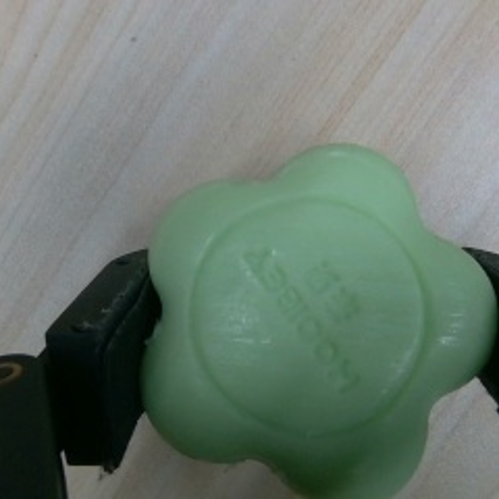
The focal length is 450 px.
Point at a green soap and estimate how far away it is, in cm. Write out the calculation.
Location: (323, 329)
Edges: (163, 310), (492, 331)
Size in pixels = √((492 − 163)² + (331 − 310)²) = 330 px
Real size ≈ 5.5 cm
Depth = focal length × real size ÷ size in pixels = 450 × 5.5 ÷ 330 = 7.5 cm
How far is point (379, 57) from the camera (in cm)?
11.2
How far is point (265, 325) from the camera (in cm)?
7.0
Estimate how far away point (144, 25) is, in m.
0.112
